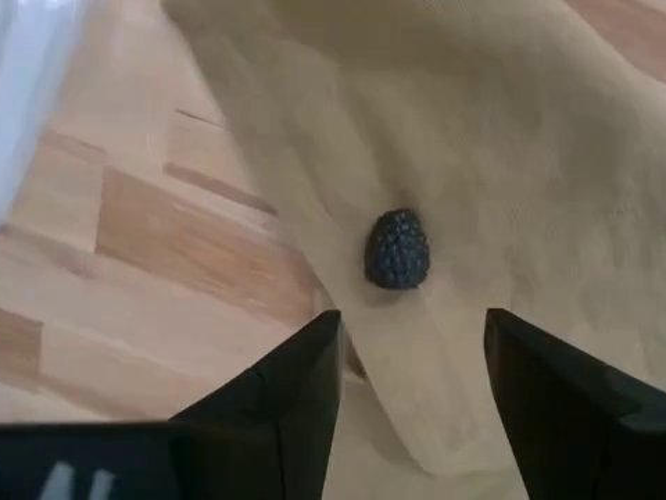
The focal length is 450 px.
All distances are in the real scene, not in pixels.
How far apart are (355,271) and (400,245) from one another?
0.086 ft

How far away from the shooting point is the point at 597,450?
0.190ft

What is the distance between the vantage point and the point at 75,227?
184mm

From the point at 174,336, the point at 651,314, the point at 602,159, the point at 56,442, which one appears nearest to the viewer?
the point at 56,442

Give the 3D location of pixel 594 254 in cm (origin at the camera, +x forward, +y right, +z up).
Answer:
(14.0, 8.6, -0.2)

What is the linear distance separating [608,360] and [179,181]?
0.179 m

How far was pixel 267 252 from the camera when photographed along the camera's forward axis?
176 mm

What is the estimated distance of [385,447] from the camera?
201 millimetres

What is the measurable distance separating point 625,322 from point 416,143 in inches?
4.25

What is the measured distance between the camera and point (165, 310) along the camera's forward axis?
194mm

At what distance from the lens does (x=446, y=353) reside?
179 mm

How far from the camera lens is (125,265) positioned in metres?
0.188

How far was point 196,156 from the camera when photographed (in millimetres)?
165

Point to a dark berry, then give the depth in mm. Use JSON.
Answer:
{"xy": [397, 250], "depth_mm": 149}

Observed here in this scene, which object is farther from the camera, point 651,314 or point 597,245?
point 651,314

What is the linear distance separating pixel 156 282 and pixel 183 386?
5.3 cm

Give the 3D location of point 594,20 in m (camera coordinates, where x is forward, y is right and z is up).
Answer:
(0.123, 0.076, 0.067)
